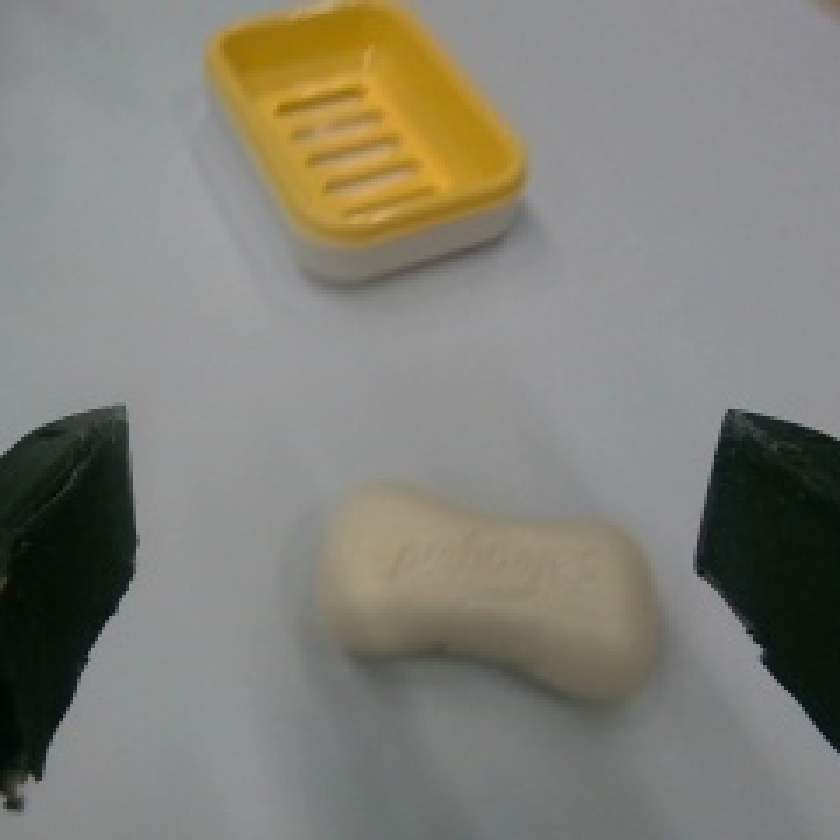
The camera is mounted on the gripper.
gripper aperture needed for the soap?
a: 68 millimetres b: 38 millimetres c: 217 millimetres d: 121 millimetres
b
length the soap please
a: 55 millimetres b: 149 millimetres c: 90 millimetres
c
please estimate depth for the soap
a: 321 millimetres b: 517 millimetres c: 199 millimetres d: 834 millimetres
c
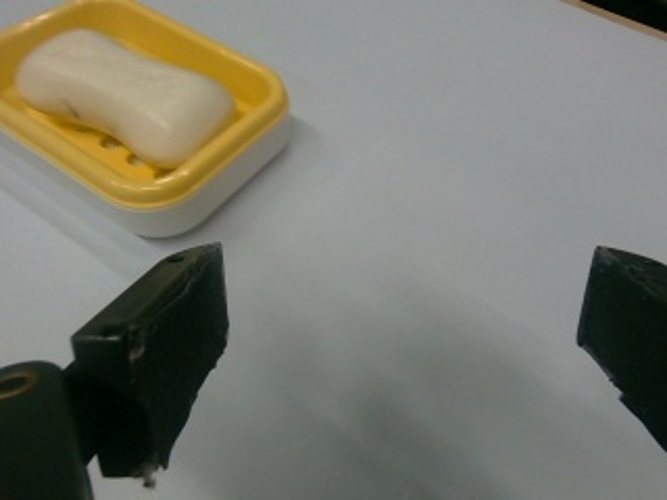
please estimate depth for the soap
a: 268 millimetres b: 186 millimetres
b
